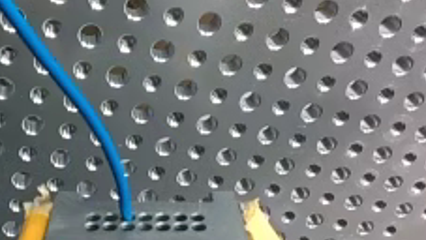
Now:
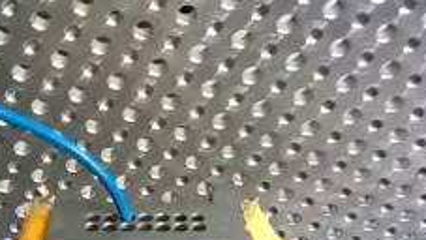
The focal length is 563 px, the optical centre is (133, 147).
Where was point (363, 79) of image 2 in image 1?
out of view
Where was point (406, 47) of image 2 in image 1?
out of view
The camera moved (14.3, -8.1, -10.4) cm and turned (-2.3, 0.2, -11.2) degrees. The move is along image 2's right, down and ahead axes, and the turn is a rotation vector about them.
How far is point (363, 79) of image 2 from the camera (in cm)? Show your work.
Same point in image 1: out of view, so can't triangulate
Estimated depth ≈ 26.6 cm
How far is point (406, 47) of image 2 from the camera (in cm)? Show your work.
Same point in image 1: out of view, so can't triangulate
Estimated depth ≈ 25.9 cm
